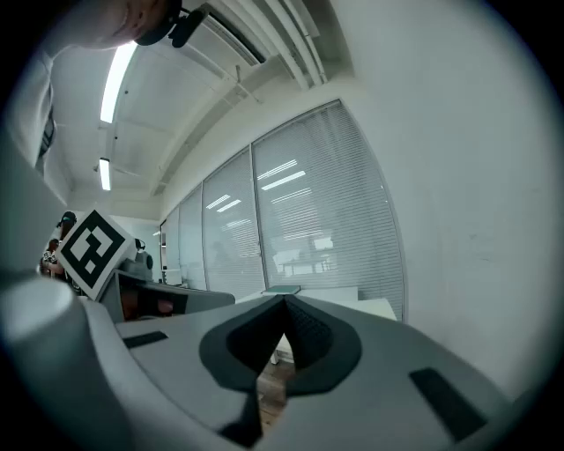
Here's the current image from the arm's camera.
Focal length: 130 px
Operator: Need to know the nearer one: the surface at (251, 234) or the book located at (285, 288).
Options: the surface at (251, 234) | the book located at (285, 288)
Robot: the book located at (285, 288)
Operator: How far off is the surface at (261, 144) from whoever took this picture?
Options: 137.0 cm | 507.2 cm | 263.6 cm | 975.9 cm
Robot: 137.0 cm
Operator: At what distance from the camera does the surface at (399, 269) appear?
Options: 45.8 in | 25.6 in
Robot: 25.6 in
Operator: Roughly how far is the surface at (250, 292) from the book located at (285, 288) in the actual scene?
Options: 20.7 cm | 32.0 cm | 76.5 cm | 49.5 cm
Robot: 49.5 cm
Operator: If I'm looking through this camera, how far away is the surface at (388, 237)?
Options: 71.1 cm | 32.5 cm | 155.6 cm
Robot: 71.1 cm
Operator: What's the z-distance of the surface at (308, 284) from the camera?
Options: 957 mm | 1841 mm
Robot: 957 mm
